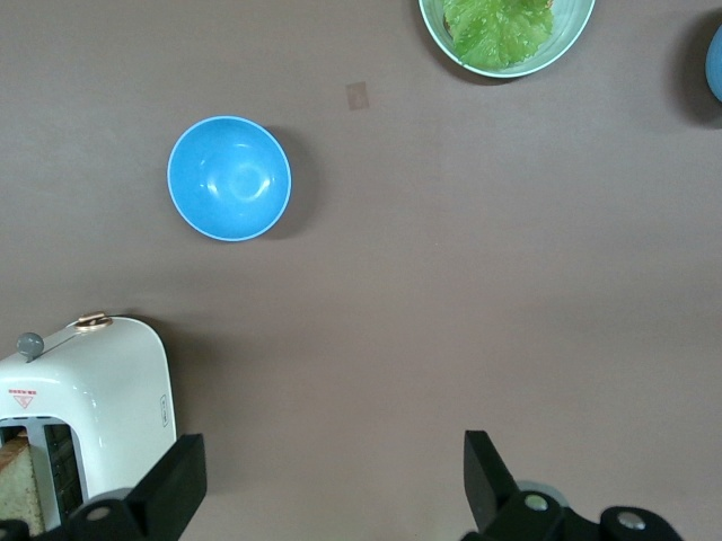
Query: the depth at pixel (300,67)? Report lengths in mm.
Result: It's about 503 mm away.
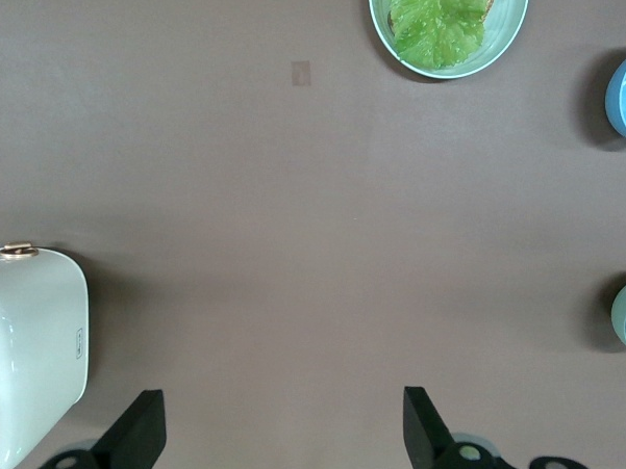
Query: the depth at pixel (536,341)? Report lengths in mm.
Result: It's about 610 mm away.
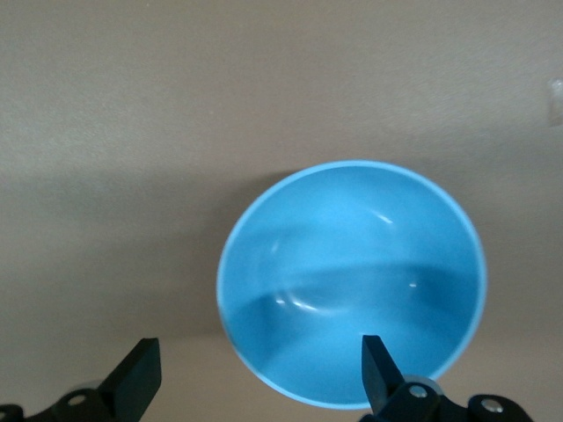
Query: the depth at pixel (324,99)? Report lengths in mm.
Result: It's about 201 mm away.
